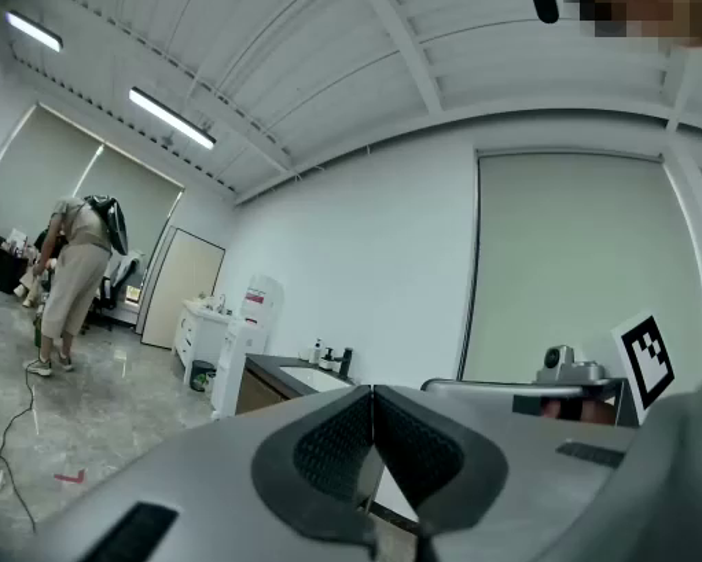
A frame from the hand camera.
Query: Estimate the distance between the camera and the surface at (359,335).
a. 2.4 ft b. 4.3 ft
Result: b
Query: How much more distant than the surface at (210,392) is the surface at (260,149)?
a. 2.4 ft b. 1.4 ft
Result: b
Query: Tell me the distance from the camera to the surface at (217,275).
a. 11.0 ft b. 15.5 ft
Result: a
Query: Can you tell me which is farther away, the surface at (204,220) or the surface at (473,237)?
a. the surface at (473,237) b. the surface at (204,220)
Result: b
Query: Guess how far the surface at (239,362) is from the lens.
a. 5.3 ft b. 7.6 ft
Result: a
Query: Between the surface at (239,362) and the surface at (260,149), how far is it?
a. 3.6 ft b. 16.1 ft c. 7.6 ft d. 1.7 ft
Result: c
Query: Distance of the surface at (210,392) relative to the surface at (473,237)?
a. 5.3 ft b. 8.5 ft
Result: b
